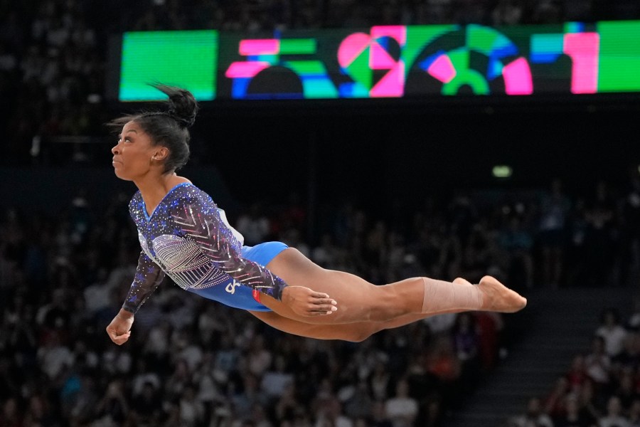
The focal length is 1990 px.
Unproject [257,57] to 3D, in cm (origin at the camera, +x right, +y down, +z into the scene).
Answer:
(-74, -186, 2380)

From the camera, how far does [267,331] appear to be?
22531 millimetres

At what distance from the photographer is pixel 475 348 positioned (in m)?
21.1

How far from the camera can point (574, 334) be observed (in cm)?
2311

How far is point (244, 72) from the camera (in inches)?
943

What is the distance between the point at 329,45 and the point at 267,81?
3.01ft

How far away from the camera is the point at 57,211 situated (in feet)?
96.5

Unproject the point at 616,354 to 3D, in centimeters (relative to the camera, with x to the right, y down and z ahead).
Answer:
(297, 141, 1994)

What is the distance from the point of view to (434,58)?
2298 cm

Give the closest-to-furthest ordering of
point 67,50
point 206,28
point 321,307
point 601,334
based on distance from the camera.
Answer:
point 321,307
point 601,334
point 206,28
point 67,50

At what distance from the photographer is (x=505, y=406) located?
21500mm

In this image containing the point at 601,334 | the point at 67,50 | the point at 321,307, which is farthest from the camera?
the point at 67,50

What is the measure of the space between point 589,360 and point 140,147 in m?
11.1

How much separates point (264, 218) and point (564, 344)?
4352 millimetres

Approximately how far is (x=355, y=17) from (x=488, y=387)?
4785mm

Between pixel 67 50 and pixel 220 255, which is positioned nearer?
pixel 220 255

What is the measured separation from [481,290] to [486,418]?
36.1 ft

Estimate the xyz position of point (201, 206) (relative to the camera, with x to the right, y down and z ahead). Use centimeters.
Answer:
(-55, -3, 923)

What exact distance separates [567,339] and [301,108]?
428 cm

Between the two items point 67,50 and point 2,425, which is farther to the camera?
point 67,50

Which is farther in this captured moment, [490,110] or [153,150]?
[490,110]

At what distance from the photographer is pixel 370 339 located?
21.4 m

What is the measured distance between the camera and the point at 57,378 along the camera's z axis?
888 inches
